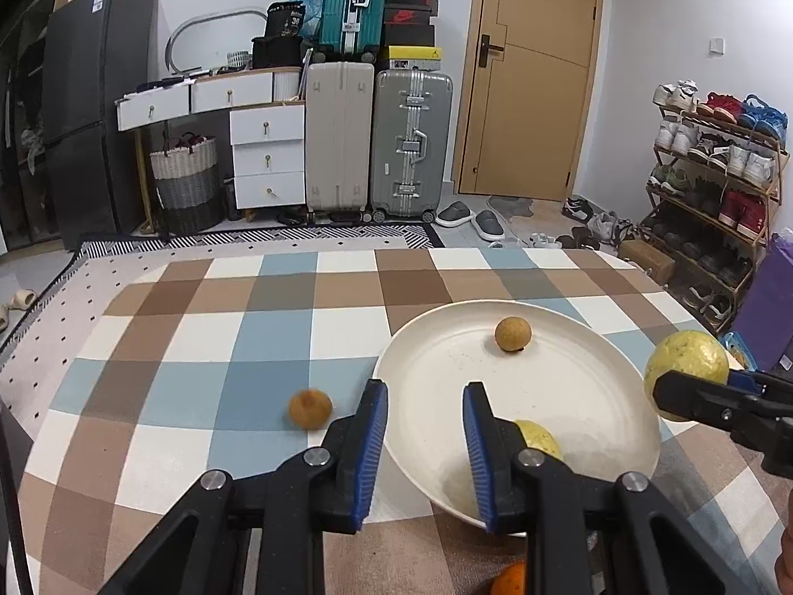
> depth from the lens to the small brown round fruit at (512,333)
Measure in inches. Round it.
10 in
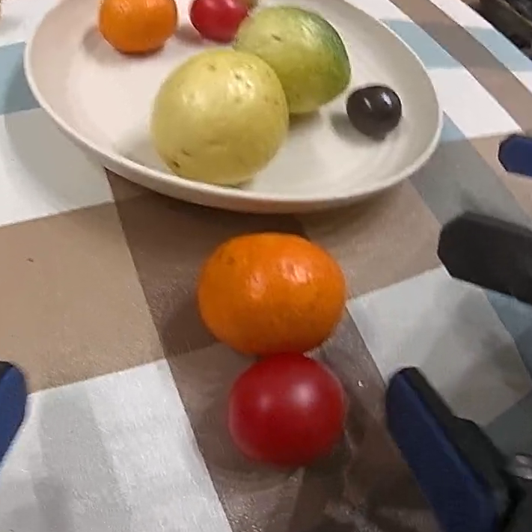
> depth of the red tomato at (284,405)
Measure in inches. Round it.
4 in
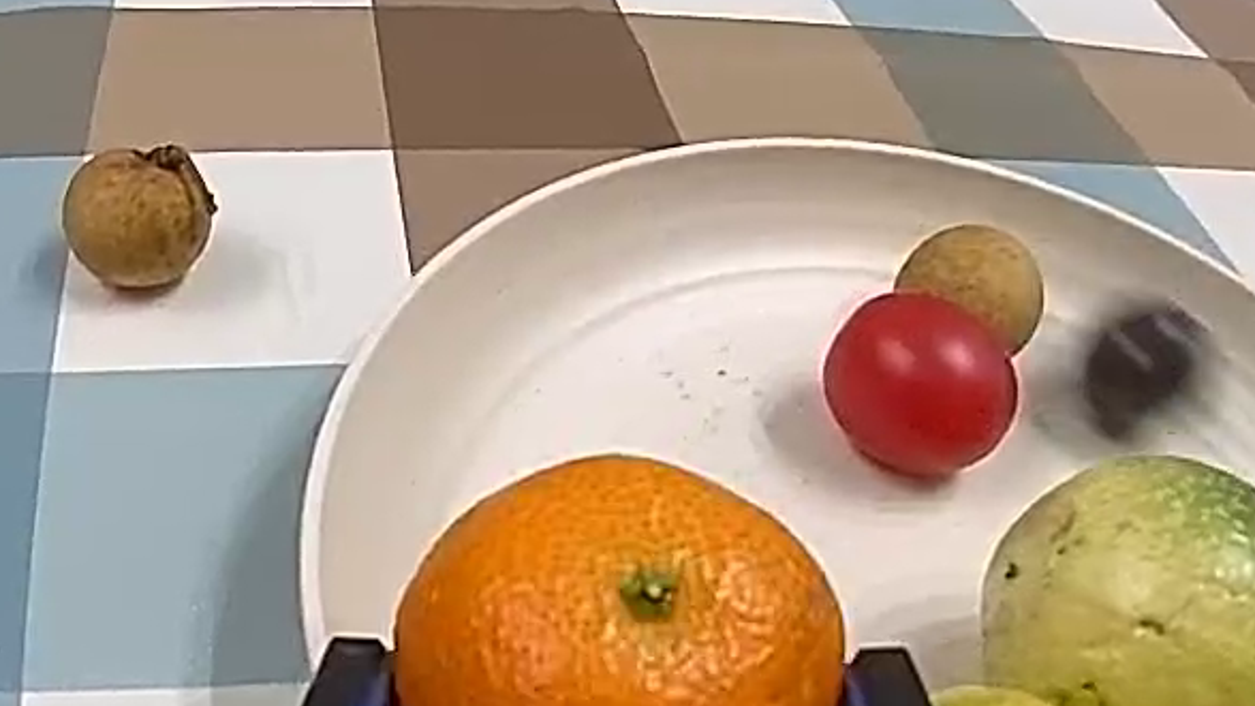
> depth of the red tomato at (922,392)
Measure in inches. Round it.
8 in
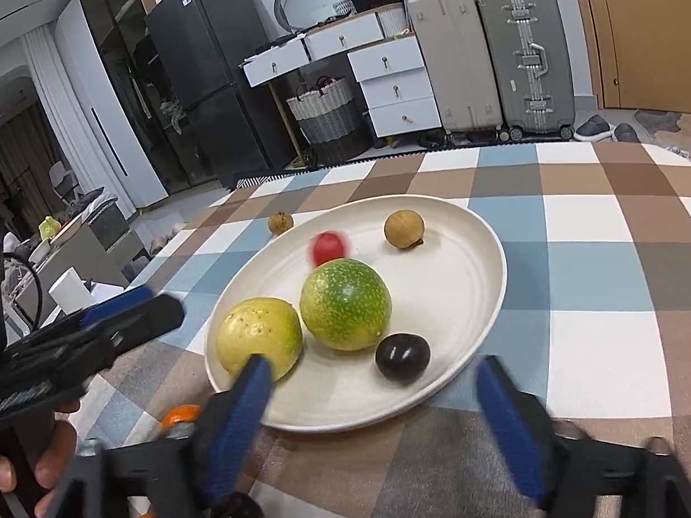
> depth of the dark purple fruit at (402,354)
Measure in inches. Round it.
6 in
